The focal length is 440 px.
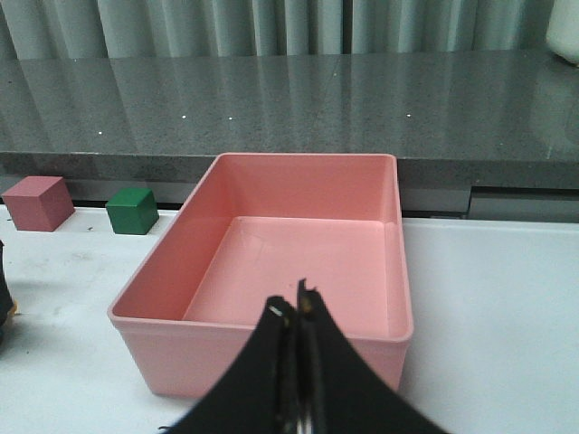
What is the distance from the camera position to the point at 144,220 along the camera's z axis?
636mm

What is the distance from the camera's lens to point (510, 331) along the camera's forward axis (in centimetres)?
45.0

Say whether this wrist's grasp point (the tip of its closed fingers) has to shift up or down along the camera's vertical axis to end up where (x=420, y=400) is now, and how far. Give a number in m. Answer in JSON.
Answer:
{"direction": "down", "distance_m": 0.136}

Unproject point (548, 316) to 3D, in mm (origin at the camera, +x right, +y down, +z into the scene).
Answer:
(270, 114, 463)

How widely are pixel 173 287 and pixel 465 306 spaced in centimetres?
31.2

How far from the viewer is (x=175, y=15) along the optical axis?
1.184 meters

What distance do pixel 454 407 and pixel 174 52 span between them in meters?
1.131

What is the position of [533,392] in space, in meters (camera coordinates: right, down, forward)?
(0.214, 0.162, 0.389)

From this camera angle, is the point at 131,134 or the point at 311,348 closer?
the point at 311,348

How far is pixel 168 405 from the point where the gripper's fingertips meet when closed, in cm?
33.6

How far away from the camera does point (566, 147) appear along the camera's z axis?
0.593 meters

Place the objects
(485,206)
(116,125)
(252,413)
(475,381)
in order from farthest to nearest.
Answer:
(116,125) → (485,206) → (475,381) → (252,413)

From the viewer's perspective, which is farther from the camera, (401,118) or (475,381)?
(401,118)

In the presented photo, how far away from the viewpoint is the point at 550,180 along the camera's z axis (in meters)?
0.574

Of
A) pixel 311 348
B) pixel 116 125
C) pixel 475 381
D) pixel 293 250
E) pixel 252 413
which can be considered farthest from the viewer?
pixel 116 125

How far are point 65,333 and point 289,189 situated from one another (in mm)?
322

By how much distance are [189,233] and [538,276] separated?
1.324ft

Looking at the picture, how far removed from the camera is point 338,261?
0.556 m

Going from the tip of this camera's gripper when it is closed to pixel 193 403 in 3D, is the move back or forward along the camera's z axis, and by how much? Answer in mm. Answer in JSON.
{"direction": "forward", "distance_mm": 283}

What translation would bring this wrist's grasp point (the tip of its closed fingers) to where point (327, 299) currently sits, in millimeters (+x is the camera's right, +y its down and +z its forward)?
(43, 72, 382)

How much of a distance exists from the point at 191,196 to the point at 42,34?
1092 millimetres

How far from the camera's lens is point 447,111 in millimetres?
740

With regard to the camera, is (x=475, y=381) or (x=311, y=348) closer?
(x=311, y=348)

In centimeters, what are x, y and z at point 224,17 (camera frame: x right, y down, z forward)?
(-16.0, -49.1, 116.5)

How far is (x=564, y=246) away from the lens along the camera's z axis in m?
0.560

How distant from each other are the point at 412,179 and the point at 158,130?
16.25 inches

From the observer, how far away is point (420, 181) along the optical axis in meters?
0.608
